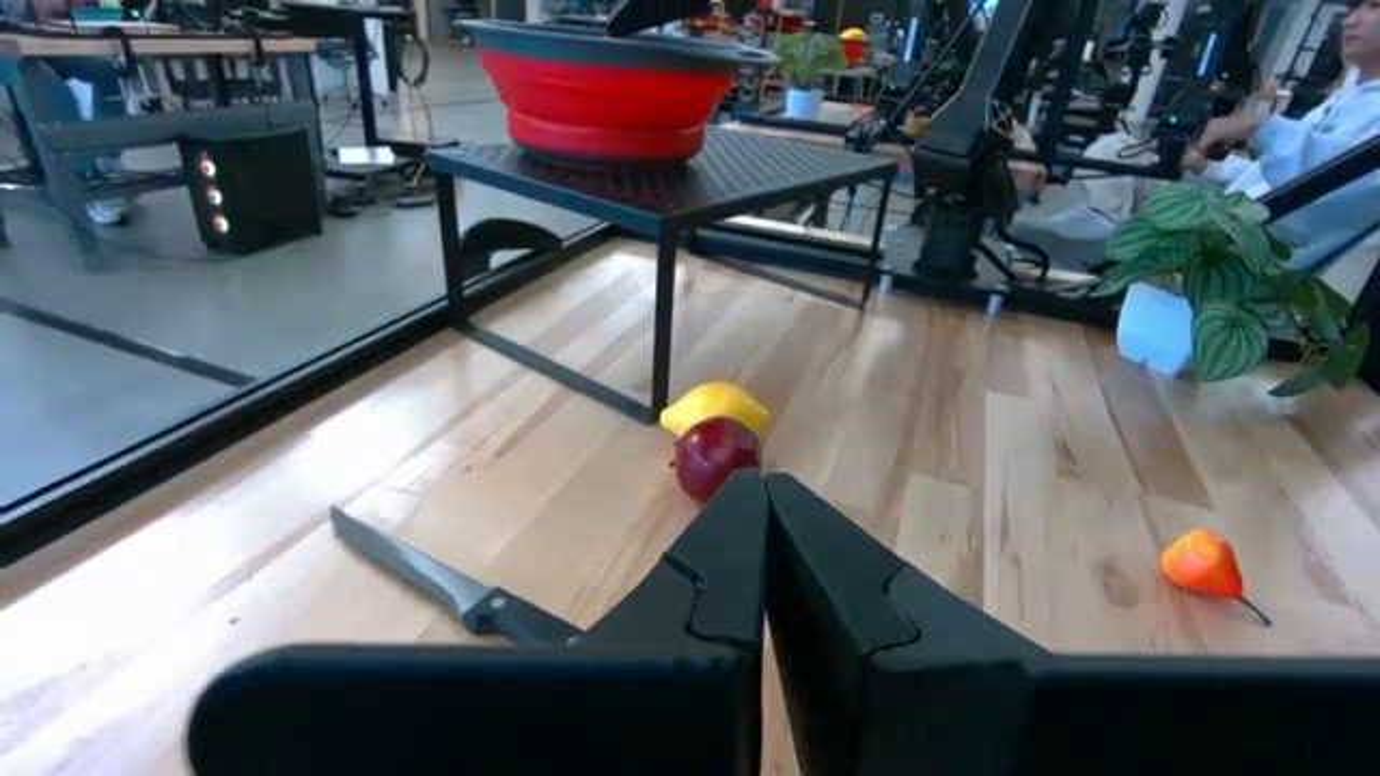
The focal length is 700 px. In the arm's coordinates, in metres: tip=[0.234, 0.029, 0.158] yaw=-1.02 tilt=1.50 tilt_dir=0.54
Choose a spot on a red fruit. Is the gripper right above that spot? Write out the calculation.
Red fruit: pixel (716, 449)
Going straight down, the gripper lands: below the image
Offset right in the image ≈ 0.014 m
Offset up in the image ≈ 0.232 m
Image right, in the arm's axes = (cos(yaw), sin(yaw)) = (cos(-1.02), sin(-1.02)) = (0.523, -0.852)
Image up, in the arm's axes = (-sin(yaw), cos(yaw)) = (0.852, 0.523)
Move = offset right * image right + offset up * image up = 0.014 * (0.523, -0.852) + 0.232 * (0.852, 0.523) = (0.205, 0.109) m
Goal = tip + move = (0.234, 0.029) + (0.205, 0.109) = (0.439, 0.138) m
Length of the move = sqrt(0.205^2 + 0.109^2) = 0.232 m
Lined up (within 0.02 m)? 0.232 >= 0.02, so no
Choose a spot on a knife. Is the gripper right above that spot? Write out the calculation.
Knife: pixel (486, 606)
Going straight down, the gripper lands: below the image
Offset right in the image ≈ -0.082 m
Offset up in the image ≈ 0.137 m
Image right, in the arm's axes = (cos(yaw), sin(yaw)) = (cos(-1.02), sin(-1.02)) = (0.523, -0.852)
Image up, in the arm's axes = (-sin(yaw), cos(yaw)) = (0.852, 0.523)
Move = offset right * image right + offset up * image up = -0.082 * (0.523, -0.852) + 0.137 * (0.852, 0.523) = (0.074, 0.142) m
Goal = tip + move = (0.234, 0.029) + (0.074, 0.142) = (0.308, 0.171) m
Length of the move = sqrt(0.074^2 + 0.142^2) = 0.160 m
Lined up (within 0.02 m)? 0.160 >= 0.02, so no
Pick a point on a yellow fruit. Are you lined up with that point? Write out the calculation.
Yellow fruit: pixel (716, 399)
Going straight down, the gripper lands: below the image
Offset right in the image ≈ 0.015 m
Offset up in the image ≈ 0.288 m
Image right, in the arm's axes = (cos(yaw), sin(yaw)) = (cos(-1.02), sin(-1.02)) = (0.523, -0.852)
Image up, in the arm's axes = (-sin(yaw), cos(yaw)) = (0.852, 0.523)
Move = offset right * image right + offset up * image up = 0.015 * (0.523, -0.852) + 0.288 * (0.852, 0.523) = (0.253, 0.138) m
Goal = tip + move = (0.234, 0.029) + (0.253, 0.138) = (0.487, 0.167) m
Length of the move = sqrt(0.253^2 + 0.138^2) = 0.288 m
Lined up (within 0.02 m)? 0.288 >= 0.02, so no
